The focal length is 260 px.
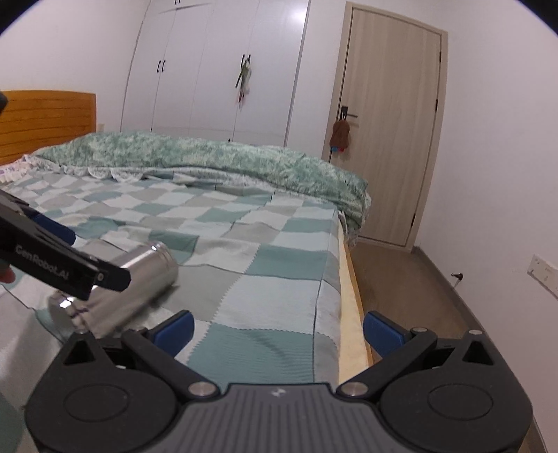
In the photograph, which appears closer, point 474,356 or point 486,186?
point 474,356

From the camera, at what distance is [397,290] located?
4.833 feet

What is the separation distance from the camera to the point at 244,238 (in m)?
0.44

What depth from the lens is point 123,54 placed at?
5.390ft

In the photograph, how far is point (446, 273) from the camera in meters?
1.49

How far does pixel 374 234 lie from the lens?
2.09 metres

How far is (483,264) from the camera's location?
110.1 cm

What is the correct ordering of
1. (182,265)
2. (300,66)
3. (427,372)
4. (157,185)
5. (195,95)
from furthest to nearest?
(195,95) > (300,66) > (157,185) > (182,265) > (427,372)

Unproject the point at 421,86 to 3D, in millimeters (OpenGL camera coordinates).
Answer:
(1143, 1347, -1561)

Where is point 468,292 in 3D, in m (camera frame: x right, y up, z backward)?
(1.078, -0.235, -1.194)

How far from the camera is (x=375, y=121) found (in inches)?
69.18

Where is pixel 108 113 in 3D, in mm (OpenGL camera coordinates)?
(-1673, 1335, -1828)

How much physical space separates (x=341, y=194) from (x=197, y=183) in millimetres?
504

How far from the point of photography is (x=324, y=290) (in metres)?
0.31

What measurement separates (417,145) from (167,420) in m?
2.24

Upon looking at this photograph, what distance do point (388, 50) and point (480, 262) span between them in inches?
68.77

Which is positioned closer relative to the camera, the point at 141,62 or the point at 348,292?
the point at 348,292

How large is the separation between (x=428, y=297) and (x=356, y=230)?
0.88 m

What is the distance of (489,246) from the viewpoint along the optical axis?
1.07 meters

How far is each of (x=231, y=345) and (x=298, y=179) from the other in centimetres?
74.5

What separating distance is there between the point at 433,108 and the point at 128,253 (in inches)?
89.97

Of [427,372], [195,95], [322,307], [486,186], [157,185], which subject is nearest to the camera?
[427,372]

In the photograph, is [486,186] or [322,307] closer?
[322,307]
